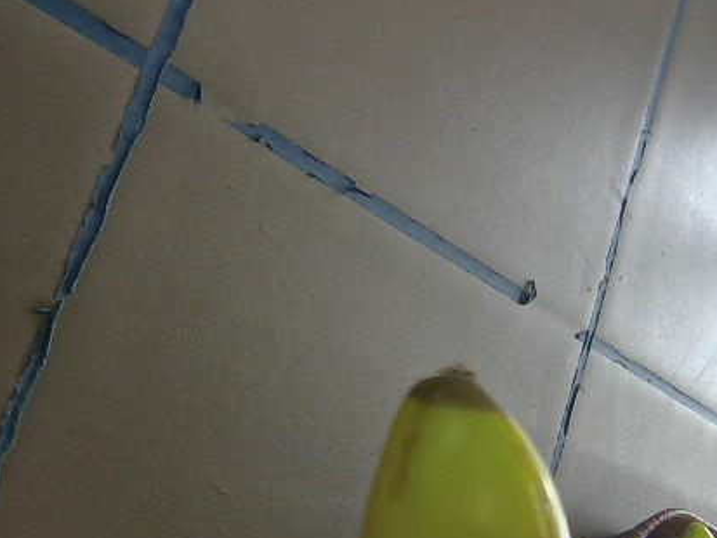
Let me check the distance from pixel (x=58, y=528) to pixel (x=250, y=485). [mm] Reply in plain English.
Measured point to point, pixel (x=58, y=528) and pixel (x=250, y=485) are 95 millimetres apart.
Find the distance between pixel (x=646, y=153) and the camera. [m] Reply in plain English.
Along the camera's viewing axis, pixel (x=646, y=153) is 0.643 metres out.
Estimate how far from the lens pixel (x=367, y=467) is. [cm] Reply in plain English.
Seen from the camera, pixel (x=367, y=467) lies at a depth of 45.2 centimetres.
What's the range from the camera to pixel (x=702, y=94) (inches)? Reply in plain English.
Relative to the camera, pixel (x=702, y=94) sits at a depth of 27.7 inches.
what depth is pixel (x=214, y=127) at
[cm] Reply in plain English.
Relative to the camera, pixel (x=214, y=127) sits at a depth of 36.6 centimetres.
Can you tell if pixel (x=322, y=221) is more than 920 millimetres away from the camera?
No
